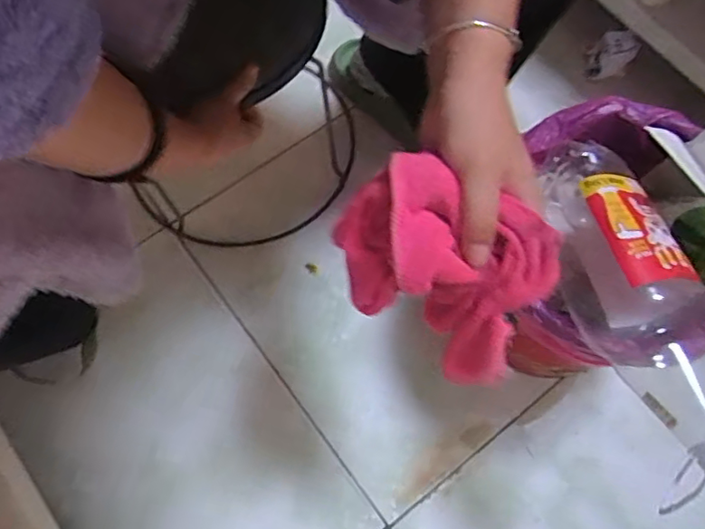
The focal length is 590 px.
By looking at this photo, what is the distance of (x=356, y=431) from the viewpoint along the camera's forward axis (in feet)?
2.40

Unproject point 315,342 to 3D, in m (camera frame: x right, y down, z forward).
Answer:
(-0.049, 0.104, 0.782)

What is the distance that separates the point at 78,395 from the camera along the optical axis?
0.76m

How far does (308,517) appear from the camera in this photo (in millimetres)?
711

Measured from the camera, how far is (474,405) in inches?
29.62

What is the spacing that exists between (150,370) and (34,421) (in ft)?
0.47

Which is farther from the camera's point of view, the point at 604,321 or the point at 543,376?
the point at 543,376

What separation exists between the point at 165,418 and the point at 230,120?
0.40 metres

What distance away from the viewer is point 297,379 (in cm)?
76.4

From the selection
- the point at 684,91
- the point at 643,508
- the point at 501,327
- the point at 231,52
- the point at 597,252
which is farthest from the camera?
the point at 684,91

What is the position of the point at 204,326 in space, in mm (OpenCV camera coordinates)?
(-195, 82, 787)

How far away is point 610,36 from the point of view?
0.88 m

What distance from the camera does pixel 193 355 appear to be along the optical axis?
773 mm

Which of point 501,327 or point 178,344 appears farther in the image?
point 178,344

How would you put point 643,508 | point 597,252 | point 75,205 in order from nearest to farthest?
point 75,205 → point 597,252 → point 643,508

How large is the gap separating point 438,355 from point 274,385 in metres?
0.22

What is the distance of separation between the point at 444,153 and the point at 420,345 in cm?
45.6

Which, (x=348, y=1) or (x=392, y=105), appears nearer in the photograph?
(x=348, y=1)

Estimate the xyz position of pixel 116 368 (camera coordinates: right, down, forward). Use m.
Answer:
(-0.307, 0.135, 0.779)

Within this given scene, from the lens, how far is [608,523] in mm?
706

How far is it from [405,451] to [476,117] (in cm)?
50.1

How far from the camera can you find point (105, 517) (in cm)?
70.9

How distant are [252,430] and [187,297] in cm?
20.2
